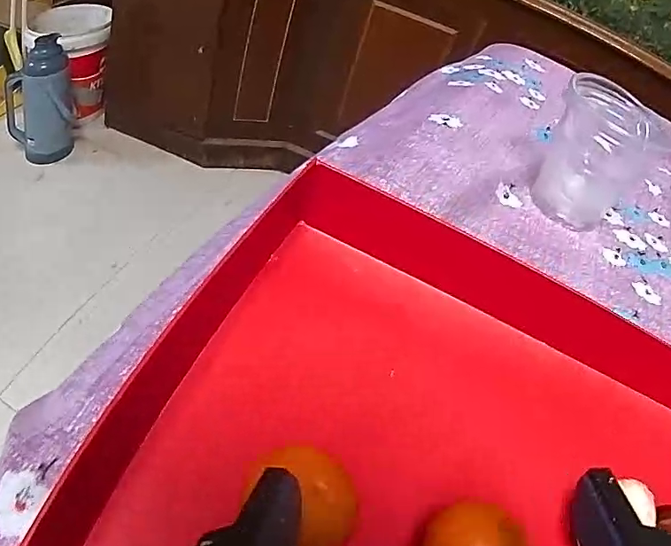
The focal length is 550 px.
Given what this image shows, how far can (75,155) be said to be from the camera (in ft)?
4.962

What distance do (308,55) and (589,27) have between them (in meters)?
0.725

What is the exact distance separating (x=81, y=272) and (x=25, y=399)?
354 millimetres

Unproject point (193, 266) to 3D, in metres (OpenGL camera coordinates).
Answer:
(-0.064, 0.004, -0.238)

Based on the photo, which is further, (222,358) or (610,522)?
(222,358)

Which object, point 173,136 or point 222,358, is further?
point 173,136

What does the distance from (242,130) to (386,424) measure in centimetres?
146.0

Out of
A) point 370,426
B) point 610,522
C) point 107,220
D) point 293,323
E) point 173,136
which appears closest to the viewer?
point 610,522

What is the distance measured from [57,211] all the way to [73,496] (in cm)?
142.2

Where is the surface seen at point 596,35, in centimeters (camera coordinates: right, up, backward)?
(55.8, 55.7, -105.1)

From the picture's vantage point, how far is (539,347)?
23.4 centimetres

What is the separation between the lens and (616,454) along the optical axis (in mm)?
202

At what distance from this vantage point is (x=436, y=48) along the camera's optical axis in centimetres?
125.1

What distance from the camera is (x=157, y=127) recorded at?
1565mm

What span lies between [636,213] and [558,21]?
922mm

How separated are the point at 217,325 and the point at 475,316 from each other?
0.113 metres

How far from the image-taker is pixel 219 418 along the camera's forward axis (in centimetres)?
17.3

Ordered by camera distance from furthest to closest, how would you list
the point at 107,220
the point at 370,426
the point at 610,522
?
1. the point at 107,220
2. the point at 370,426
3. the point at 610,522

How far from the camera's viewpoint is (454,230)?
0.226 m

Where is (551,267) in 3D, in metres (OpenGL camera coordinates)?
(0.125, 0.005, -0.300)

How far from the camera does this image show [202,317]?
0.581 feet

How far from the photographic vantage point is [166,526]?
0.468 feet

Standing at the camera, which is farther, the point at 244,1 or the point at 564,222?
the point at 244,1
